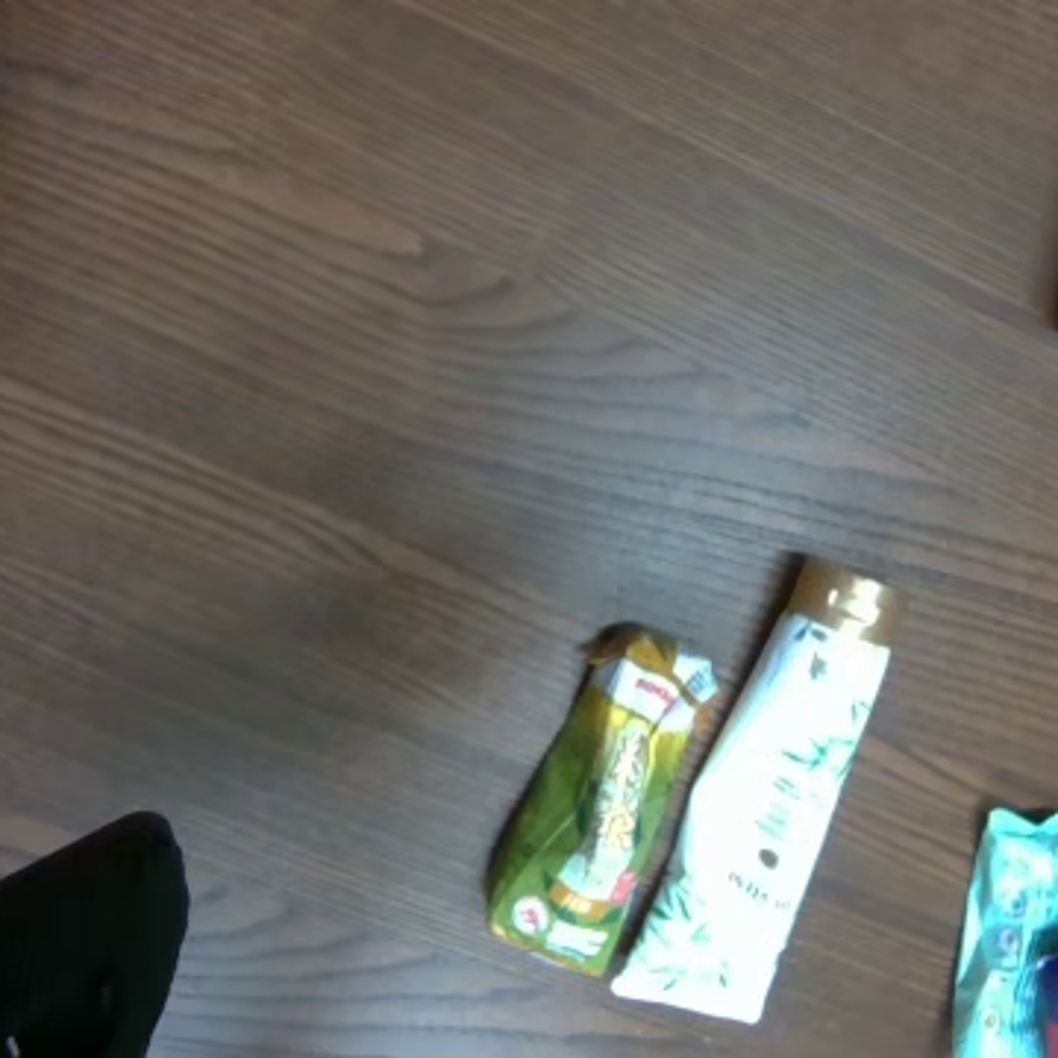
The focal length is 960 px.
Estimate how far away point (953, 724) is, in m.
0.46
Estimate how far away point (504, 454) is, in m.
0.41
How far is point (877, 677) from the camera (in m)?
0.41
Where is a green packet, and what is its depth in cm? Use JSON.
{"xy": [583, 827], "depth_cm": 38.1}
